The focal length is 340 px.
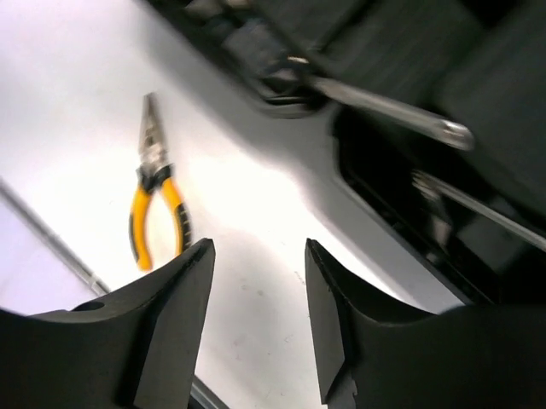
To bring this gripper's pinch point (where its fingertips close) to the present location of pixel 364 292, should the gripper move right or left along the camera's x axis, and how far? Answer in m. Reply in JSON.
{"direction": "right", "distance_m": 0.030}

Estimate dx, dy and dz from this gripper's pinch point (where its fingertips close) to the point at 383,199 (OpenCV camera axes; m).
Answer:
(0.078, -0.023, 0.067)

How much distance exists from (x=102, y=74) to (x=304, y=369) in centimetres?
34.7

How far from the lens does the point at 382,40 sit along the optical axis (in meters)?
0.173

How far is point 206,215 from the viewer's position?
0.320 m

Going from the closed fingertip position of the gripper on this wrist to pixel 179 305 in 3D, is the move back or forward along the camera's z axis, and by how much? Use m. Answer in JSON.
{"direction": "back", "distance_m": 0.056}

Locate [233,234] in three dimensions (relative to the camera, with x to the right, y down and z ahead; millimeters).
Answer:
(-38, 24, 319)

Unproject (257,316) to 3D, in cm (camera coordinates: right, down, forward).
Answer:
(-1.5, 10.3, 32.1)

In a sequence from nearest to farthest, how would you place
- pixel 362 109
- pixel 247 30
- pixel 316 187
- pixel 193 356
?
pixel 193 356, pixel 362 109, pixel 247 30, pixel 316 187

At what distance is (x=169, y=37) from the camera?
315mm

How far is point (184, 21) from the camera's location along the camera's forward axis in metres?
0.210

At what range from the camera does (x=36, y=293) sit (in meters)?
0.335

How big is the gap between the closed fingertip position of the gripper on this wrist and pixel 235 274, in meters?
0.180

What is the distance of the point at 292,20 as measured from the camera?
0.175 metres

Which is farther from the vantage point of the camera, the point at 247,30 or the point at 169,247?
the point at 169,247

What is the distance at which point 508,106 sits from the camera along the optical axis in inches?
4.74

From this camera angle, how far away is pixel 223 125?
31.5 cm

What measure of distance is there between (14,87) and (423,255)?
405 mm

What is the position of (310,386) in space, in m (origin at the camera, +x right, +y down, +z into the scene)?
(0.036, 0.170, 0.320)

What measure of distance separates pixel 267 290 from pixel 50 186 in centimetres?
24.1

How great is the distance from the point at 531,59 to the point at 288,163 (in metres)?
0.207

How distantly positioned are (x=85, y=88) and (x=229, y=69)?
7.84 inches

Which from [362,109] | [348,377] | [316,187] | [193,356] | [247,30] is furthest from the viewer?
[316,187]

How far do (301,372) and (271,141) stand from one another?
223 millimetres

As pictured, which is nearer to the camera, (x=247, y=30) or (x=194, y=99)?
(x=247, y=30)

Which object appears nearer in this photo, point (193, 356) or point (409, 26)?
point (193, 356)

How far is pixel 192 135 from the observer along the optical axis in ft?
1.042
